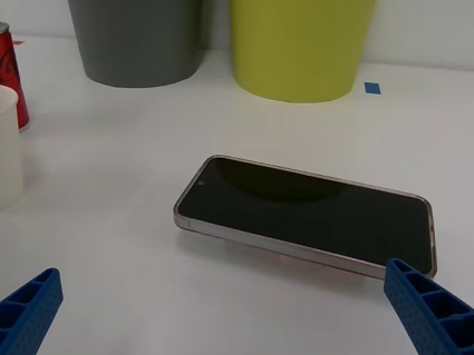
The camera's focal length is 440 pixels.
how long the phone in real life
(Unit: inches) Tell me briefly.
I make the phone about 6.4in.
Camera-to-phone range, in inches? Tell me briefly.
Approximately 10.7in.
